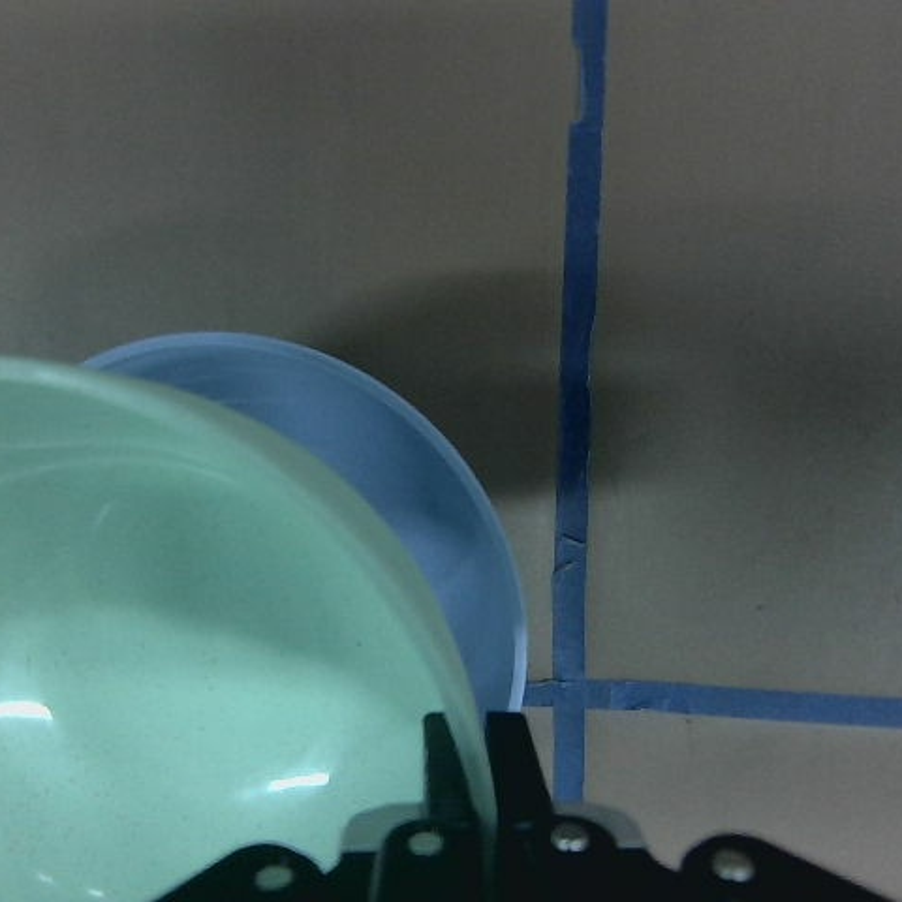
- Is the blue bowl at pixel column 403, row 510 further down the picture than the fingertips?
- No.
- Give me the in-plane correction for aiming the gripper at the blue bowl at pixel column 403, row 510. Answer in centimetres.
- For a straight-on approach to the blue bowl at pixel column 403, row 510, shift the end effector 1.4 centimeters to the left and 3.0 centimeters up.
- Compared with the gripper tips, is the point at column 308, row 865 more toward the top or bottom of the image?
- The point at column 308, row 865 is nearer the bottom of the image than the gripper tips.
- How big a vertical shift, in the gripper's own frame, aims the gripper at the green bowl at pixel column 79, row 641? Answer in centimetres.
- The up/down move of the end effector in its own frame that lines it up with the green bowl at pixel column 79, row 641 is 1.3 centimeters up.
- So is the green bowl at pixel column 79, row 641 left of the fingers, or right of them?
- Aligning the TCP with the green bowl at pixel column 79, row 641 requires a shift to the left.
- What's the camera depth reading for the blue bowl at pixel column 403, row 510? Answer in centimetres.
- The camera depth at the blue bowl at pixel column 403, row 510 is 25.6 centimeters.
